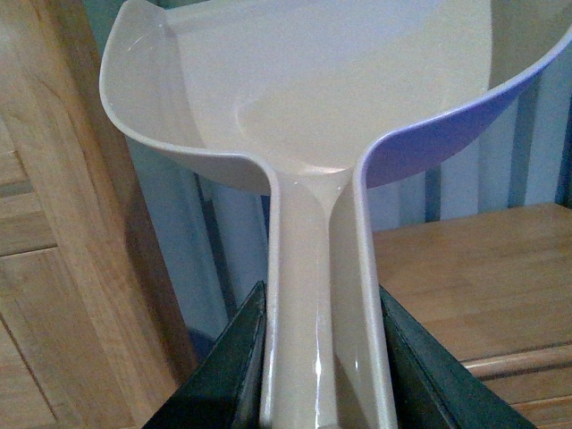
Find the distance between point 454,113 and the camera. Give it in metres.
About 0.094 metres.
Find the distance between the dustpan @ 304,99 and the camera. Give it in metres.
About 0.200 metres.
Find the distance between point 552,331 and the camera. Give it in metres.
About 0.436 metres.
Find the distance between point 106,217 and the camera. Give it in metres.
About 0.290 metres.
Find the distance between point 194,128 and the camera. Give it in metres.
About 0.210 metres.
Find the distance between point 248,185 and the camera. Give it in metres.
About 0.129 metres.
